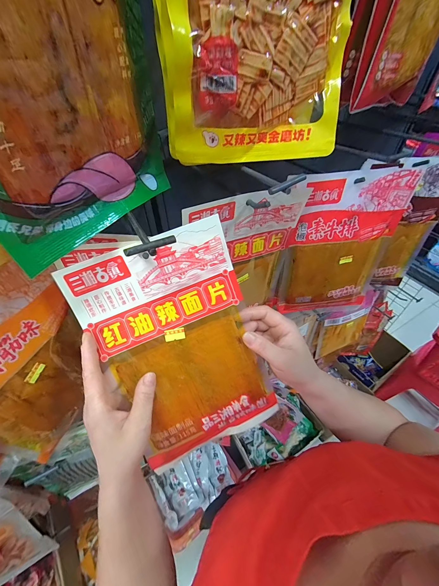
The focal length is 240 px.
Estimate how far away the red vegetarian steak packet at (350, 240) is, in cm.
40.8
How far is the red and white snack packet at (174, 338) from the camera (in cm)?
27.7
